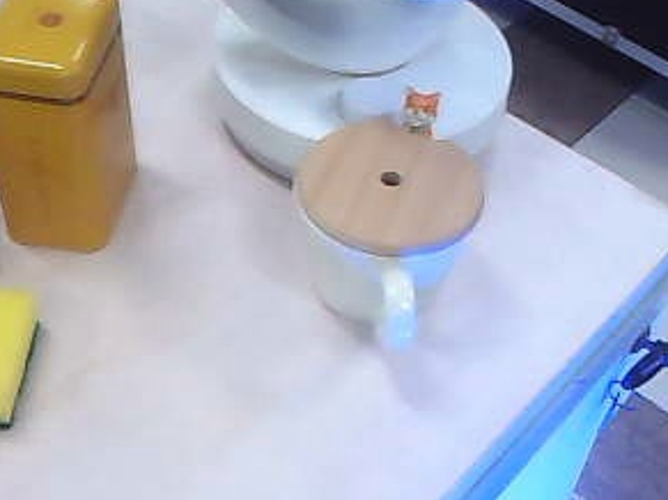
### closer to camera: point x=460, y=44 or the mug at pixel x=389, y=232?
the mug at pixel x=389, y=232

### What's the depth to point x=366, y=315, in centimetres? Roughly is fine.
about 59 centimetres

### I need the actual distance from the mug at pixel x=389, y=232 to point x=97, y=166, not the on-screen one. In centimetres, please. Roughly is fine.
about 17 centimetres

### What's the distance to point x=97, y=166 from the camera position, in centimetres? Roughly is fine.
about 59 centimetres

